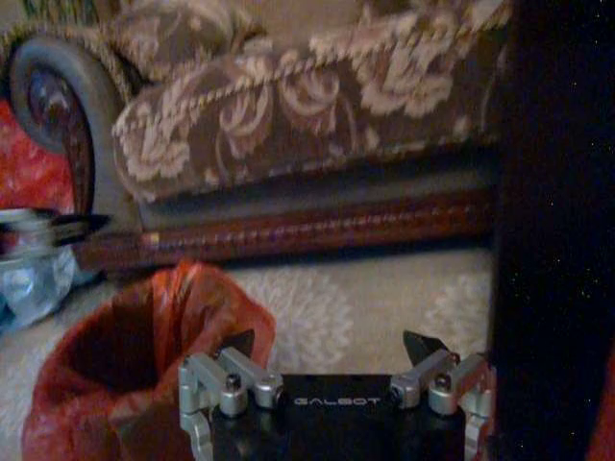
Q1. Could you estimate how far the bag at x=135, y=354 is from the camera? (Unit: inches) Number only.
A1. 18.1

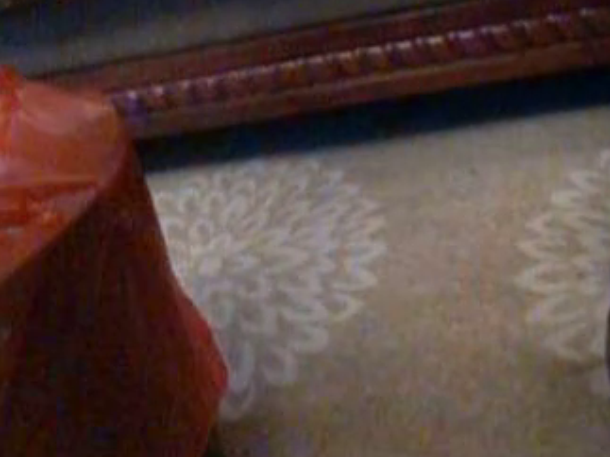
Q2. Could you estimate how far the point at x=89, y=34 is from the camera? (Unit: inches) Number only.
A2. 35.1

